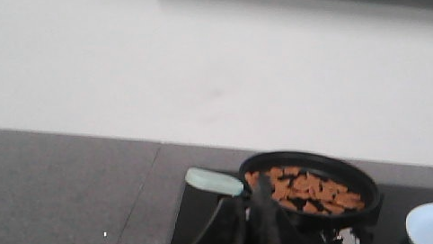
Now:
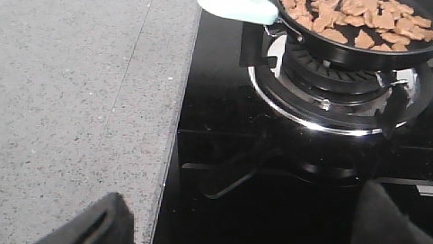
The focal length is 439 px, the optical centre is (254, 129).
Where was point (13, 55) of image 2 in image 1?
[26, 225]
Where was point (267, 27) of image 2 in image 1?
[235, 197]
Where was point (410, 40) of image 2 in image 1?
[345, 209]
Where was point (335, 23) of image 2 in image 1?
[288, 196]
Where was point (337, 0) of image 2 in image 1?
[288, 180]
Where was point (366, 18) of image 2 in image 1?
[311, 193]
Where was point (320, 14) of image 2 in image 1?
[276, 190]
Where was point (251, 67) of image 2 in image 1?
hidden
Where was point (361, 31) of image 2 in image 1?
[307, 202]
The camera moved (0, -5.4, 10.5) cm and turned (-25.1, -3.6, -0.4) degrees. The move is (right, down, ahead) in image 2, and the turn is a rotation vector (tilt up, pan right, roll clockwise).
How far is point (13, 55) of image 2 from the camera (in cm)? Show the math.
Same point in image 1: (26, 225)
Lens distortion: small
With the camera's turn undone = (26, 225) rotated by (25.1, 3.6, 0.4) degrees = (60, 28)
Shift in x = 60 - 13 = 47 px
Pixels from centre = 60 - 254 = -194 px
Depth = (focal length * move right - pixels from centre * move ahead) / shift = (439 * 0 - (-194) * 10.5) / 47 = (0 - (-2037)) / 47 = 2037 / 47 = 43.3 cm
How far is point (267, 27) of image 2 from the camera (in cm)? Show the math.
Same point in image 1: (235, 197)
Lens distortion: small
With the camera's turn undone = (235, 197) rotated by (25.1, 3.6, 0.4) degrees = (263, 1)
Shift in y = 1 - 27 = -26 px
Pixels from centre = 1 - 129 = -128 px
Depth = (focal length * move down - pixels from centre * move ahead) / shift = (439 * (-5.4) - (-128) * 10.5) / (-26) = (-2370.6 - (-1344)) / (-26) = -1026.6 / (-26) = 39.5 cm
